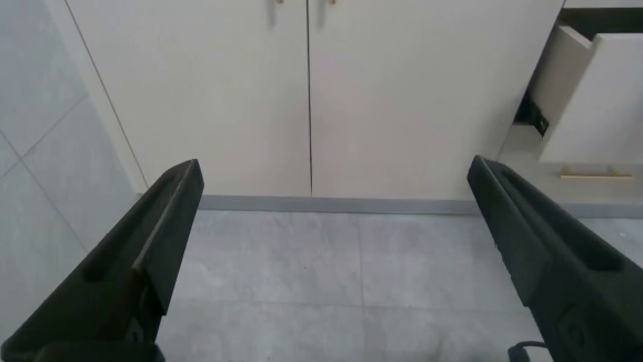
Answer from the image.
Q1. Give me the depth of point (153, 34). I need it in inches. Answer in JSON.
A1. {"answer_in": 25.4}

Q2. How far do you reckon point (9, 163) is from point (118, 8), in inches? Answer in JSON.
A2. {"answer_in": 12.1}

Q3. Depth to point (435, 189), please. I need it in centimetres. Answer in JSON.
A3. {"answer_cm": 91.7}

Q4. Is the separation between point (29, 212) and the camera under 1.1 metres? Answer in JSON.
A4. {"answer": true}

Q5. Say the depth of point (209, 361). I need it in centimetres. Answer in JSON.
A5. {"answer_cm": 73.8}

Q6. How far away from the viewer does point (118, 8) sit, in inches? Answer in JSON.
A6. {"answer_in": 24.1}

